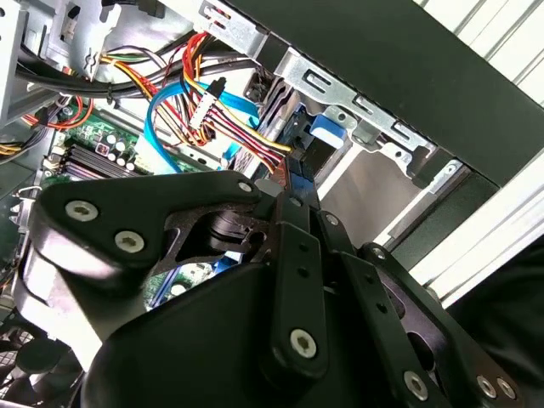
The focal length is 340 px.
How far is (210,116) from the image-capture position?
0.520 ft

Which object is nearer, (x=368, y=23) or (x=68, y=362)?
(x=368, y=23)

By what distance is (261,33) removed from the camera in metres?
0.130

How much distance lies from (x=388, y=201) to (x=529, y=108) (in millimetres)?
96

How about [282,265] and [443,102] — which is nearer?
[282,265]

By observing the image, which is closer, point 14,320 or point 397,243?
point 397,243

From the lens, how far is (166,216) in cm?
8.3

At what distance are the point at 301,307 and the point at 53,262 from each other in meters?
0.052

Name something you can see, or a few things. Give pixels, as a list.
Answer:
- looping blue cable (150, 121)

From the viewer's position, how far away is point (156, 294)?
1.360 ft

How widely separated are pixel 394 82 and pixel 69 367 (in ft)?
1.297

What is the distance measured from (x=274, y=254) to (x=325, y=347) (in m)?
0.029

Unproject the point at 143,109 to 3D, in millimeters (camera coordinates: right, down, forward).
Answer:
(-117, -85, 307)

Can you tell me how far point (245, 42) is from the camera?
0.431 ft

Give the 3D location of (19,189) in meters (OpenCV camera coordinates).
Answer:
(-0.237, -0.012, 0.313)

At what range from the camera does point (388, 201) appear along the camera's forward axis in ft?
0.734

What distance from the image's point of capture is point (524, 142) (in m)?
0.148

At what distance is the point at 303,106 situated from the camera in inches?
6.61
